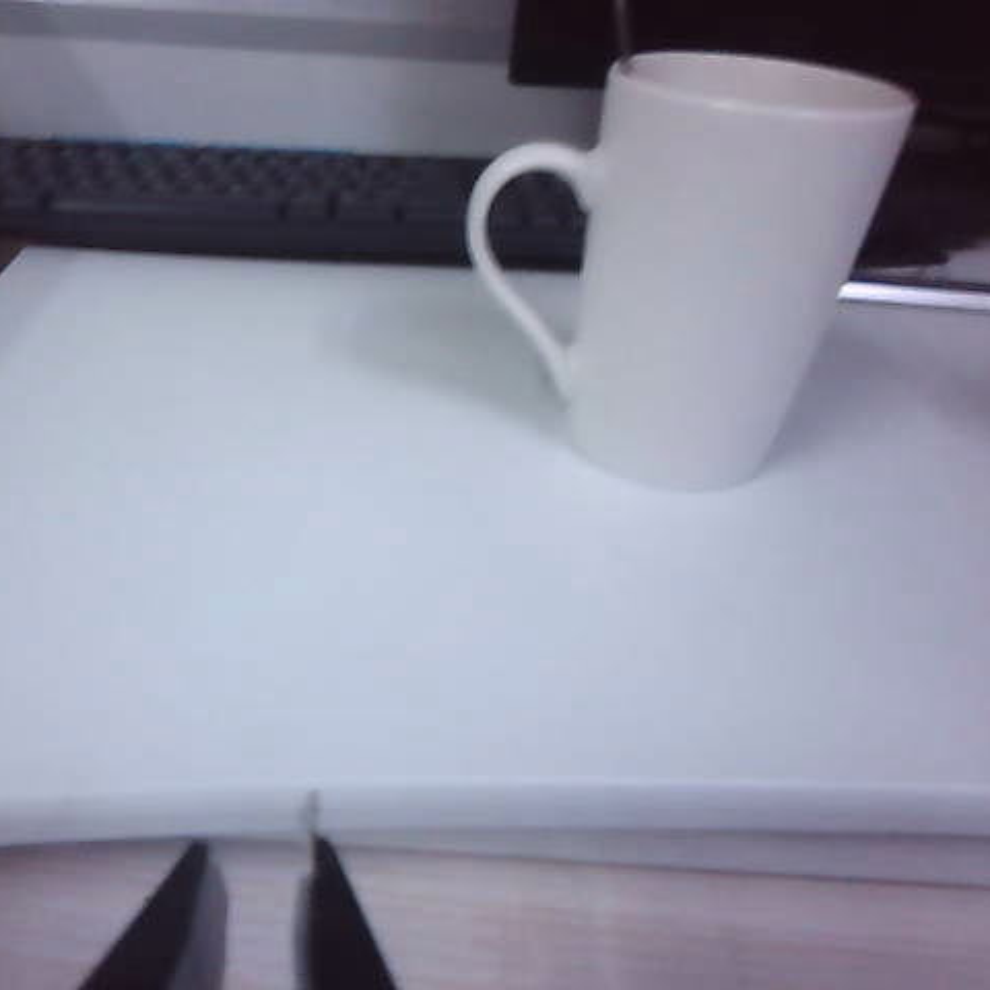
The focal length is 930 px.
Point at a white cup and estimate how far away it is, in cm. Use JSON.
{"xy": [733, 180], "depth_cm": 25.2}
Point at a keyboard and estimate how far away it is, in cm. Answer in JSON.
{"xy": [89, 194], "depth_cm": 46.7}
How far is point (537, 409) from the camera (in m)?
0.358
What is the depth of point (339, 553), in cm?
27.9
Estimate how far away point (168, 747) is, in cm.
21.8
